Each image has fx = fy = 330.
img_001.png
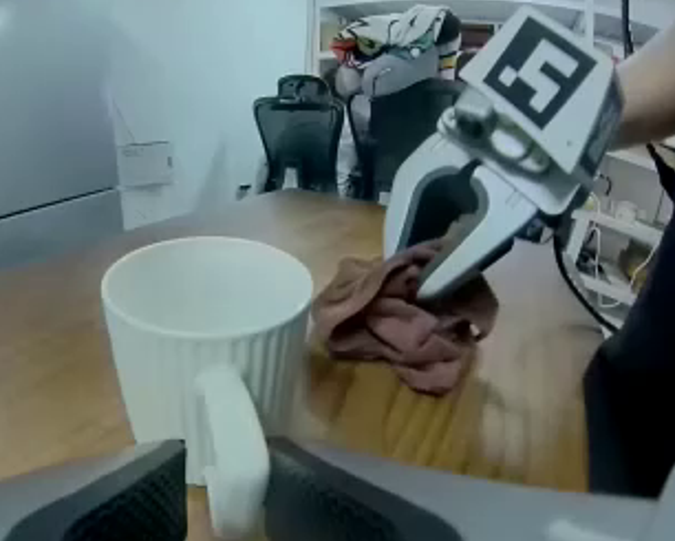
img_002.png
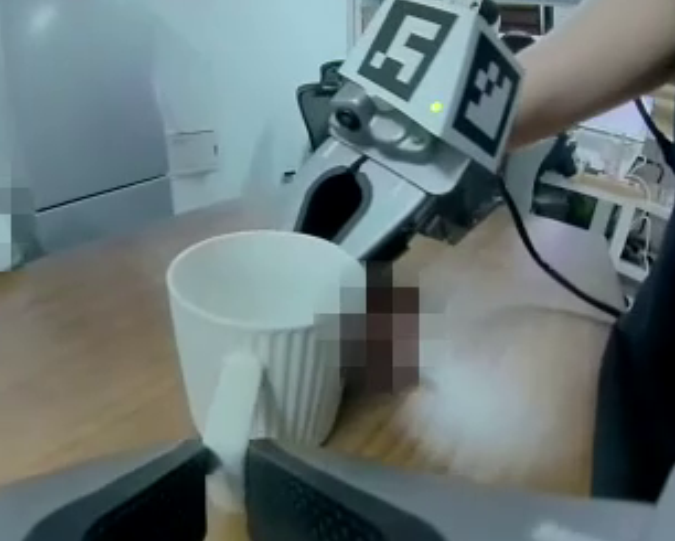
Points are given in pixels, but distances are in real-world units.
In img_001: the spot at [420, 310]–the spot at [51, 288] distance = 0.340 m
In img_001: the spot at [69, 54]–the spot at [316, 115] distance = 1.096 m
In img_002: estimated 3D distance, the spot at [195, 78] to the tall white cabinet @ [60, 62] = 0.770 m
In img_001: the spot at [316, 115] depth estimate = 1.513 m
